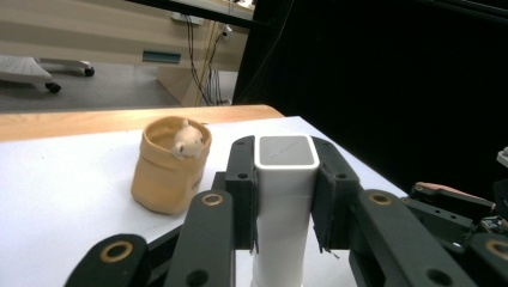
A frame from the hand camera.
The physical width of the tan pot at [170, 173] comes out to 2.5 inches.
From where the picture was taken, the tan pot at [170, 173] is about 9.7 inches away.
In the real world, the longest dimension of the tan pot at [170, 173] is about 4.2 inches.
